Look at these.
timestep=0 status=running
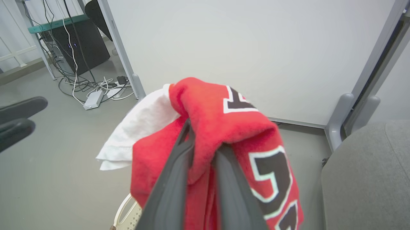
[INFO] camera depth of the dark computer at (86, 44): 1591 millimeters
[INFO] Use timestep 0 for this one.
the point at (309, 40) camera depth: 480 millimeters
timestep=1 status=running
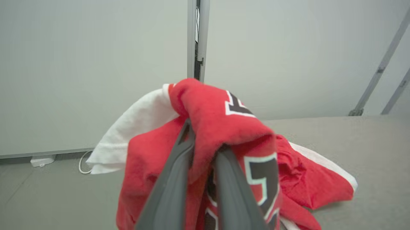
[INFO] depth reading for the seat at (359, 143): 413 millimeters
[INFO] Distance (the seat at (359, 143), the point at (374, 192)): 178 millimeters
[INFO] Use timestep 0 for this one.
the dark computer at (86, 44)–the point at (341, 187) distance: 2174 millimeters
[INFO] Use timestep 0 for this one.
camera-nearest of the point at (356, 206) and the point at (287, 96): the point at (356, 206)
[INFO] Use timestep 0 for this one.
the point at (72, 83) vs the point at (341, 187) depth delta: 1099 millimeters
